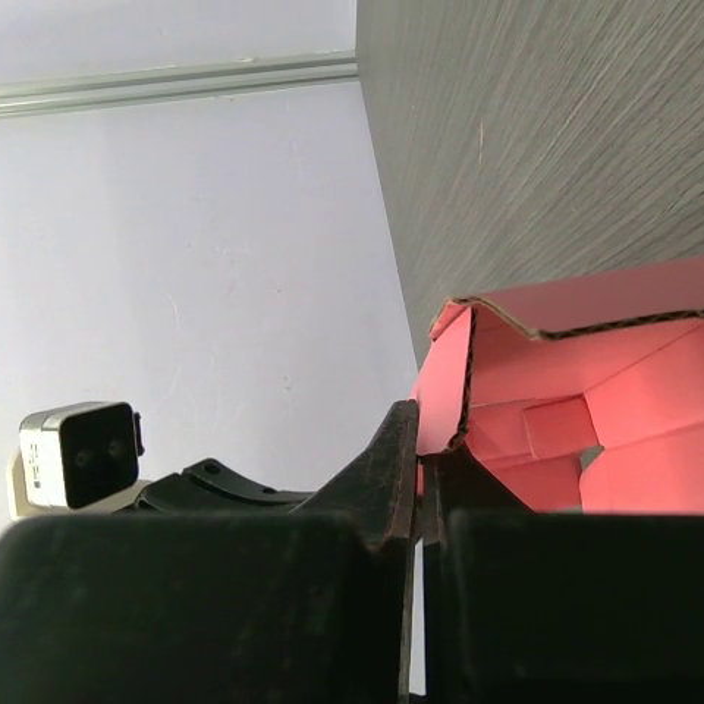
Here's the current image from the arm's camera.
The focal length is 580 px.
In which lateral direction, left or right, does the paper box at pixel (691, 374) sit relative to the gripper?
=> right
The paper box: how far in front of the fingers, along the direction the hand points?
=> 1.7 cm
